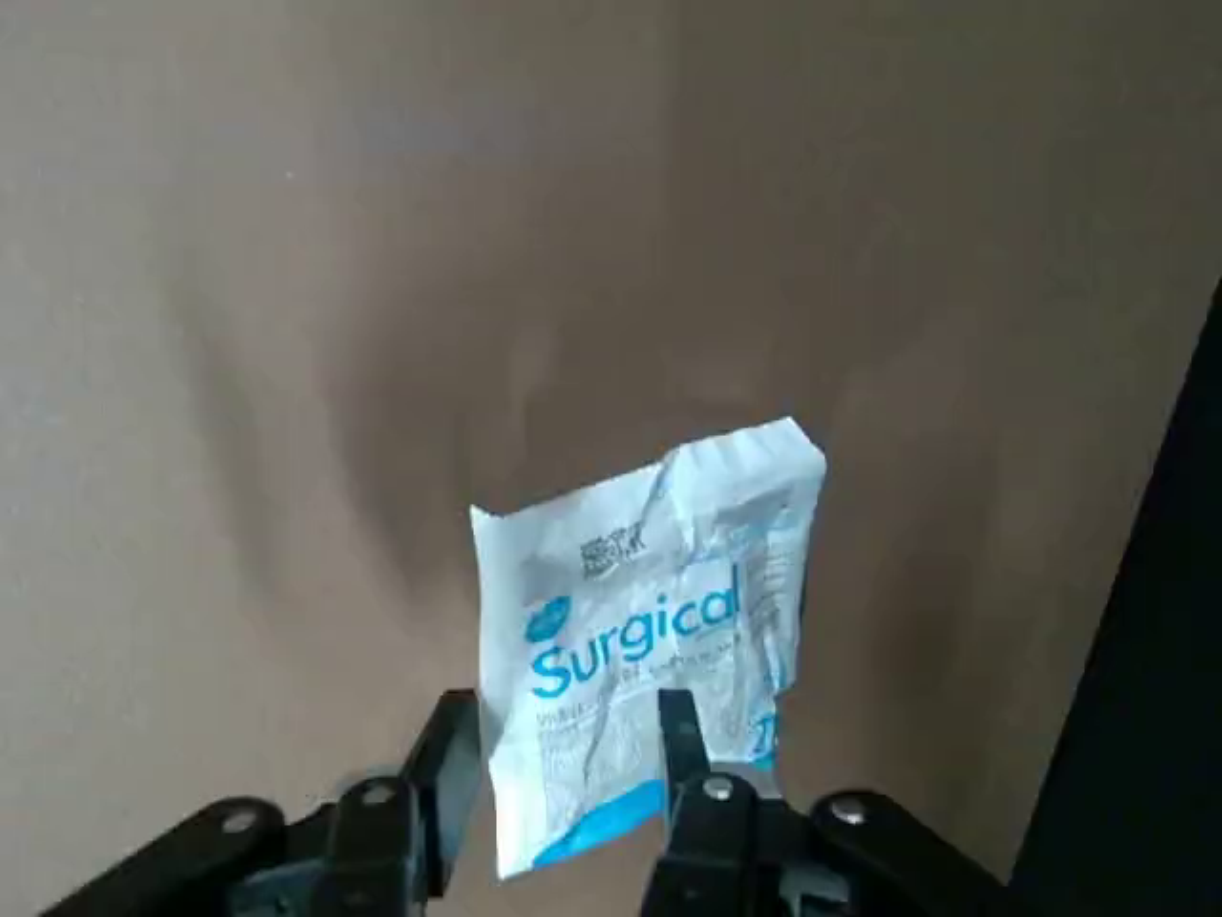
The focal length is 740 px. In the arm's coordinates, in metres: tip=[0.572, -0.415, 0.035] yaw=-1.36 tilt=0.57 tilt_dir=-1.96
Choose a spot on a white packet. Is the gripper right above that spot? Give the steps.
White packet: pixel (638, 642)
Spot straight below the gripper: (571, 718)
Error right in the image ~ 0.017 m
Error up in the image ~ 0.013 m
Image right, in the arm's axes = (cos(yaw), sin(yaw)) = (cos(-1.36), sin(-1.36)) = (0.209, -0.978)
Image up, in the arm's axes = (-sin(yaw), cos(yaw)) = (0.978, 0.209)
Move = error right * image right + error up * image up = 0.017 * (0.209, -0.978) + 0.013 * (0.978, 0.209) = (0.016, -0.014) m
Target = tip + move = (0.572, -0.415) + (0.016, -0.014) = (0.588, -0.429) m
Length of the move = sqrt(0.016**2 + (-0.014)**2) = 0.021 m
Lined up (within 0.02 m)? 0.021 >= 0.02, so no
